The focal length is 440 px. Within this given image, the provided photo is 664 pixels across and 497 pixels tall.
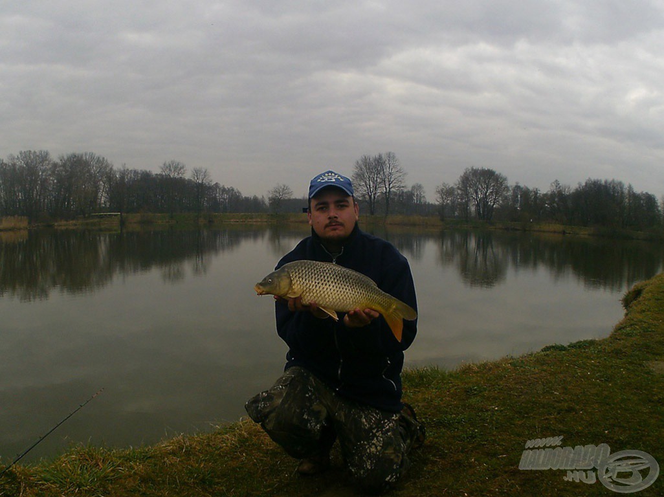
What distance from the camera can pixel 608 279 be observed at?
16141 millimetres

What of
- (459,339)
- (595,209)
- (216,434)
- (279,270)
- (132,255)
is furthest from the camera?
(595,209)

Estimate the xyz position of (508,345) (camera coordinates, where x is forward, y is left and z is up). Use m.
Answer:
(7.68, -3.09, -1.69)

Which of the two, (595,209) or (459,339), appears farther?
(595,209)

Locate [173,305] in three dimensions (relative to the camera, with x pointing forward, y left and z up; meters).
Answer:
(10.27, 3.70, -1.32)

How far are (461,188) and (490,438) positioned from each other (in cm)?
6594

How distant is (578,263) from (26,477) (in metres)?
23.1

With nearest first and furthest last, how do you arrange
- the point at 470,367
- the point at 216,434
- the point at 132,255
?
the point at 216,434
the point at 470,367
the point at 132,255

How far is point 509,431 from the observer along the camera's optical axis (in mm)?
2992

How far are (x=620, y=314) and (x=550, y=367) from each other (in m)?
7.35

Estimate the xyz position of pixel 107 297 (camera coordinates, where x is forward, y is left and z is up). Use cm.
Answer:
(1105, 566, -123)

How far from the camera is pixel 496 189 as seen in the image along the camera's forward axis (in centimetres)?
6344

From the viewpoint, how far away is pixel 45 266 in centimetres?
1603

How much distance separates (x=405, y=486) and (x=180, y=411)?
10.9 feet

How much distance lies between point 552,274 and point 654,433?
51.4ft

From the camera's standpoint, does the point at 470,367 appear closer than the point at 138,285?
Yes

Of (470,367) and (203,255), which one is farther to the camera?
(203,255)

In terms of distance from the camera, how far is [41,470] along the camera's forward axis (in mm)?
2670

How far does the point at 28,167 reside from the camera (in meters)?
49.2

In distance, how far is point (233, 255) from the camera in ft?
68.1

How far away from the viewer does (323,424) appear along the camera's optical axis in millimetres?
2695

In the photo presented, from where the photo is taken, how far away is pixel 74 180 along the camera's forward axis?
51.5 metres

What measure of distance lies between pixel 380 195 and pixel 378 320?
61.1 m
